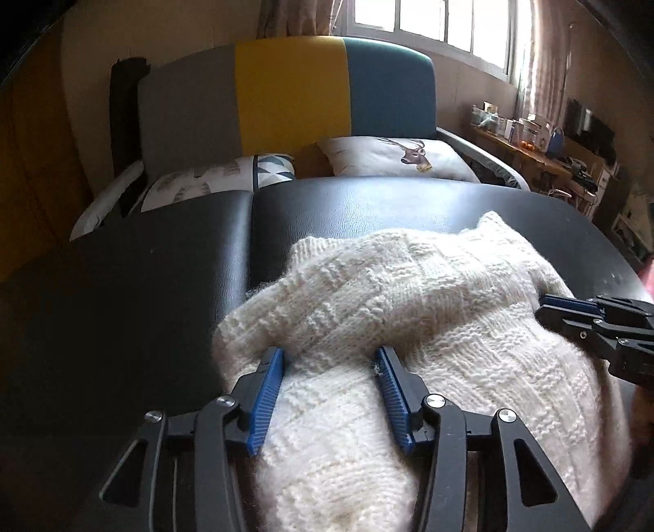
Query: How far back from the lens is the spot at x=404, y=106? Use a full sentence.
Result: The spot at x=404, y=106 has a depth from the camera of 0.727 metres.
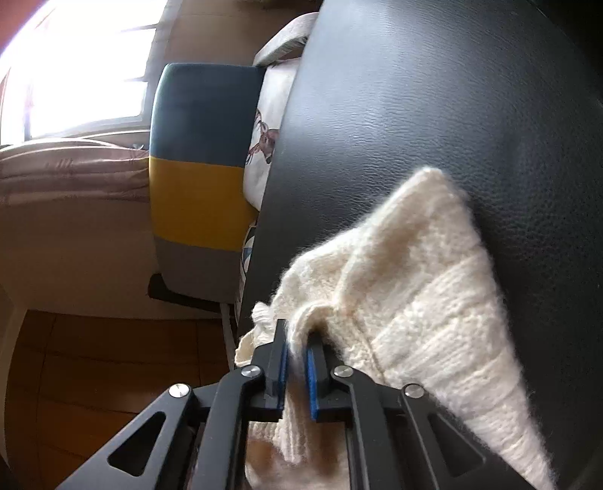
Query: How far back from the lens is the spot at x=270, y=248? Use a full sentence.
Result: The spot at x=270, y=248 has a depth from the camera of 0.288 metres.
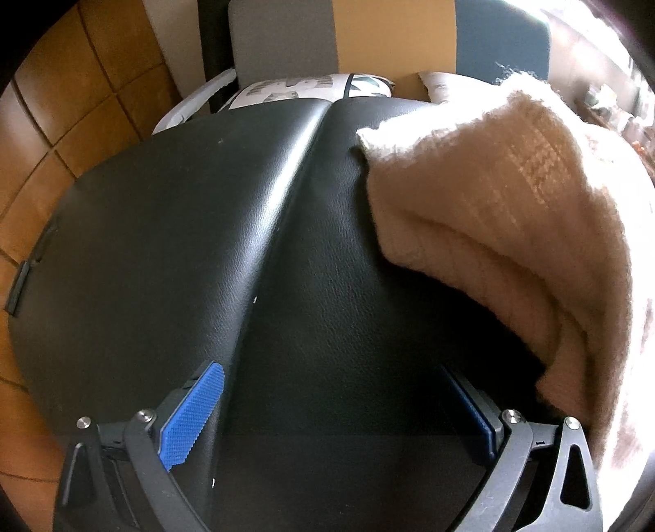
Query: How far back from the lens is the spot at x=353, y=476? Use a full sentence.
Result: The spot at x=353, y=476 has a depth from the camera of 0.100 metres.
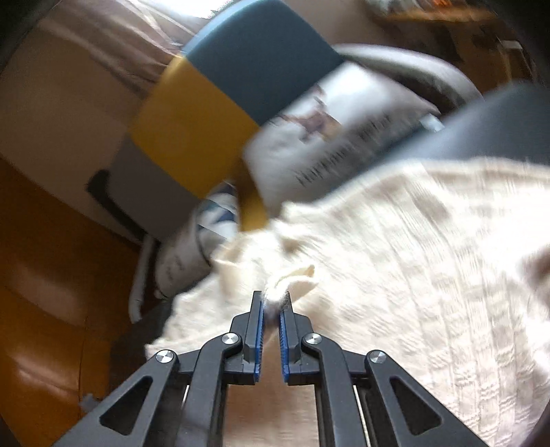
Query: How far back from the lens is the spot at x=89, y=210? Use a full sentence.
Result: The spot at x=89, y=210 has a depth from the camera of 1.055 metres.
